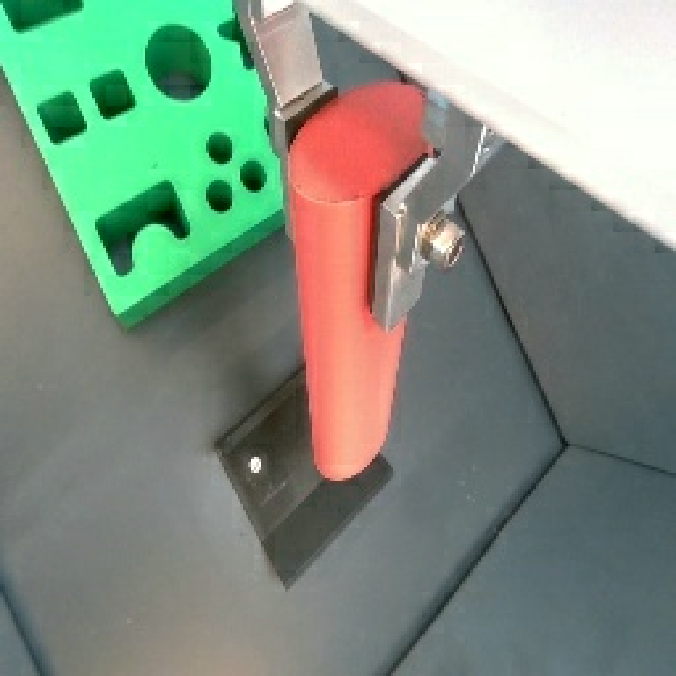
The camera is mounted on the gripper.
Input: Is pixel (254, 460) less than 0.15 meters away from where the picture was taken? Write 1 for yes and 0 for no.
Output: 0
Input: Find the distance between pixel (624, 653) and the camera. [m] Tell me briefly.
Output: Around 0.356 meters.
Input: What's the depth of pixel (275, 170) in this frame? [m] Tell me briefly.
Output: I'd estimate 0.354 meters.
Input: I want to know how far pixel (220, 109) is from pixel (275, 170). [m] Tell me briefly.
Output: They're about 0.059 meters apart.
